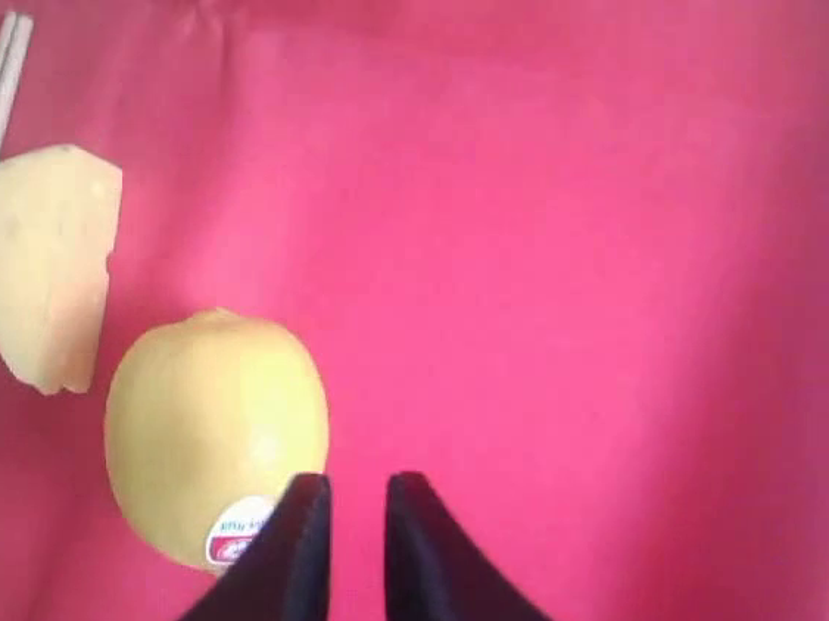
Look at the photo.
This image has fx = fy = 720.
[INFO] tool-frame move to the red cloth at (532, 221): Right by 0.054 m, up by 0.026 m, forward by 0.108 m.
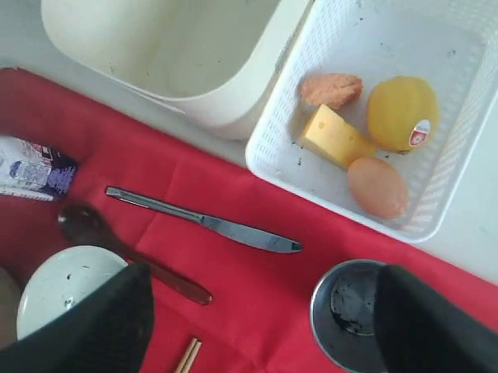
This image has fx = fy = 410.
[INFO] tool-frame move to the yellow fruit at (402, 106): Right by 0.113 m, up by 0.014 m, forward by 0.219 m.
